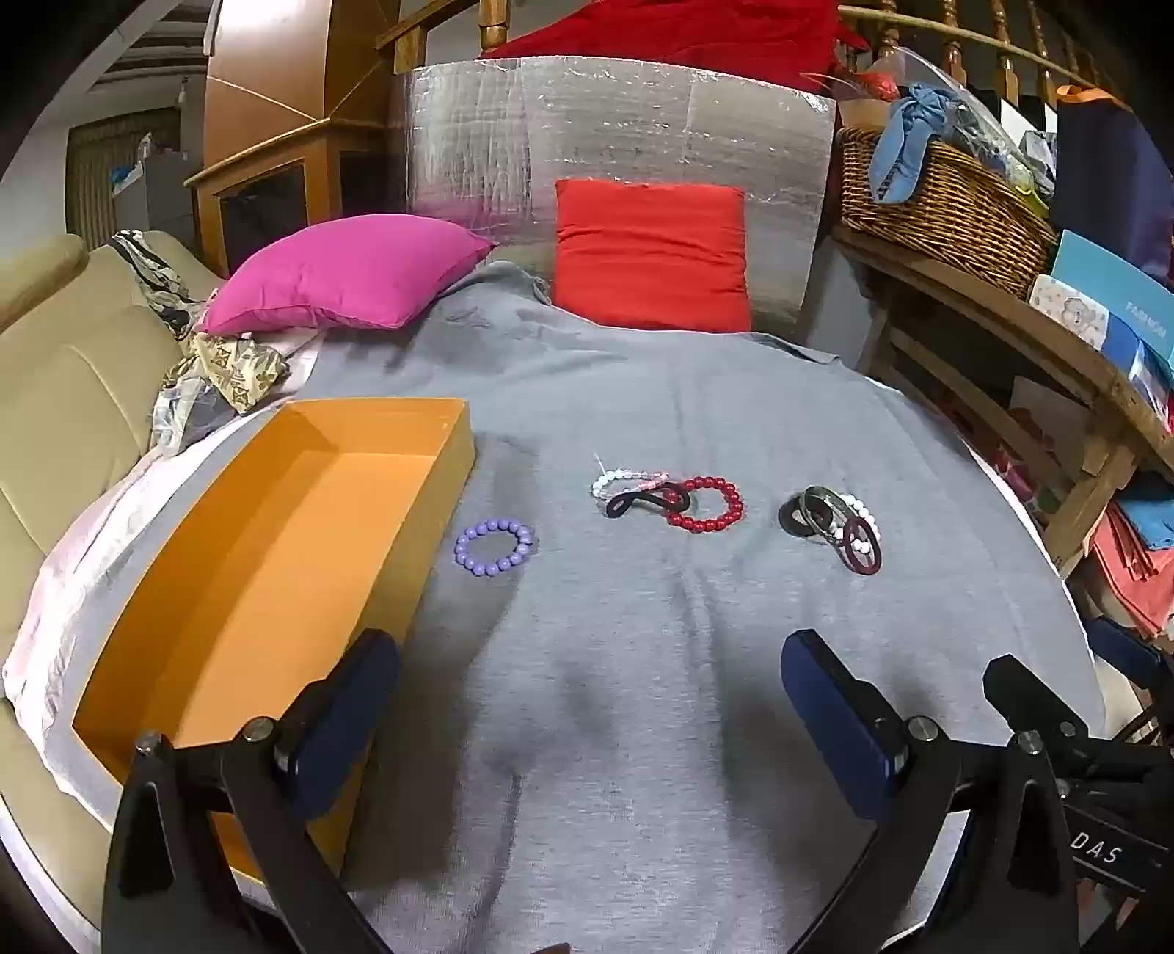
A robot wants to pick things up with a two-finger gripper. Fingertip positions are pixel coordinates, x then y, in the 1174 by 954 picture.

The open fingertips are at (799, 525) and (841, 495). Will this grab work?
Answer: Yes

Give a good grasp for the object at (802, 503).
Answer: [[802, 539], [834, 487]]

